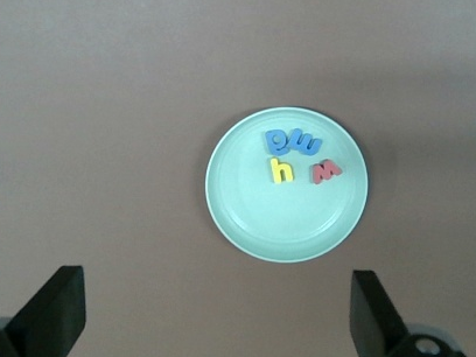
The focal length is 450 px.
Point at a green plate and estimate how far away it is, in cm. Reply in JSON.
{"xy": [294, 221], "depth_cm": 58.9}
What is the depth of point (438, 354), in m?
0.101
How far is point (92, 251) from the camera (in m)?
0.605
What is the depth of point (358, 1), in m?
0.545
